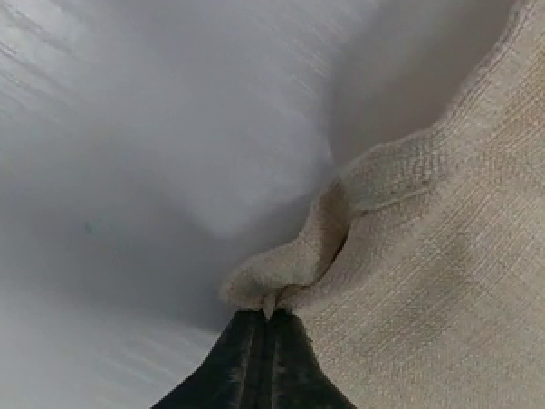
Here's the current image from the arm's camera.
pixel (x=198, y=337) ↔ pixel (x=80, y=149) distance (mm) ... 47
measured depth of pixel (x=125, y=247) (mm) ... 138
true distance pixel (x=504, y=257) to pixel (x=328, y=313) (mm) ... 38
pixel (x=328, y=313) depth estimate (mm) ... 147
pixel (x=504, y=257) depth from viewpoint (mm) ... 144
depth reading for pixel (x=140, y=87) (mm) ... 124
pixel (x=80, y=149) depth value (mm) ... 128
